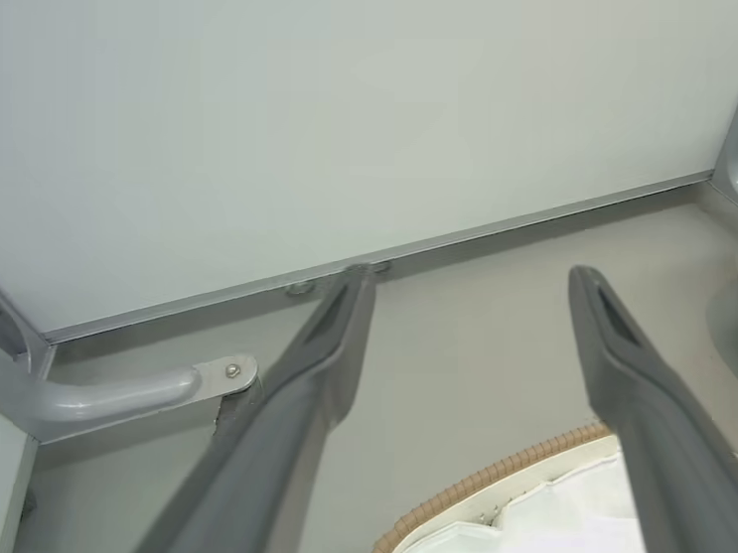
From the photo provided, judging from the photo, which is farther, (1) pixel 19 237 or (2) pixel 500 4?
(1) pixel 19 237

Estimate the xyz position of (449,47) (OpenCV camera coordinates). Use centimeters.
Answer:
(8.2, -23.6, 47.9)

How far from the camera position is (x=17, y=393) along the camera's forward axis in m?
0.492

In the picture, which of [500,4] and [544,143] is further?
[544,143]

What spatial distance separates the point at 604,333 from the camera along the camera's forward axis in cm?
8.3

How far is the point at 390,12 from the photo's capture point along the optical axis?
17.61 inches

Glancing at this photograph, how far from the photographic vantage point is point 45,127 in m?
0.467

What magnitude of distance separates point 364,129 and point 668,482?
50.2 cm

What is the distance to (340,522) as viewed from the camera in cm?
49.9

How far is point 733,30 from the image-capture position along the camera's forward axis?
1.709ft

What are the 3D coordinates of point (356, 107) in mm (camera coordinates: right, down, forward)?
(-12, -176, 506)

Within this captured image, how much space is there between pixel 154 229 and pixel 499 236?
0.472 metres

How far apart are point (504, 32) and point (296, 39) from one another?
21.0 centimetres

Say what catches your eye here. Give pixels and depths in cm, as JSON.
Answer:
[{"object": "basket", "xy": [458, 507], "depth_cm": 35.6}]

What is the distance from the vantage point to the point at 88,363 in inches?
27.18

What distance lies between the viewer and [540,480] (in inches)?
14.90

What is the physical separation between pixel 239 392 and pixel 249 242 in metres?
0.169

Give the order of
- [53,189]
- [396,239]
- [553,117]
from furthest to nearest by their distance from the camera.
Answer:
[396,239], [553,117], [53,189]
